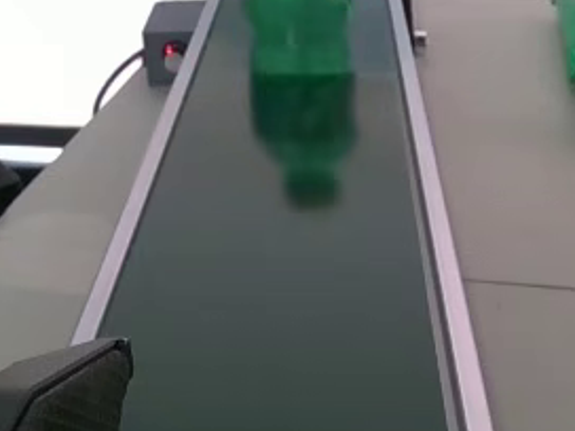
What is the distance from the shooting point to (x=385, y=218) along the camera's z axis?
0.24 m

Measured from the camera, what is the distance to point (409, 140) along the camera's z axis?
0.947 feet

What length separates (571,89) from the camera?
47.7cm

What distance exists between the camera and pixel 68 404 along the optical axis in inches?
3.23

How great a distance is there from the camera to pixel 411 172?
0.877 ft

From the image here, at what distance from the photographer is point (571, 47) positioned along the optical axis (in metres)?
0.49

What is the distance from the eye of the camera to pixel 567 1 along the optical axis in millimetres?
534

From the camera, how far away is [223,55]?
0.37 meters
